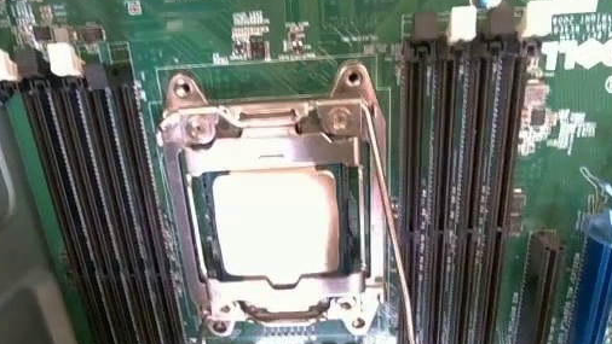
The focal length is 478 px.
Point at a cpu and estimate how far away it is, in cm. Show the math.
Location: (275, 221)
Endpoints: (216, 231), (338, 223)
Apparent size = sqrt((338 - 216)^2 + (231 - 223)^2) = 122 px
Real size ≈ 4.4 cm
Distance = focal length * real size / apparent size = 478 * 4.4 / 122 = 17.2 cm
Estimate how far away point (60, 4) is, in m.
0.150
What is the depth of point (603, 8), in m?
0.143
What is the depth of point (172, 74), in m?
0.157
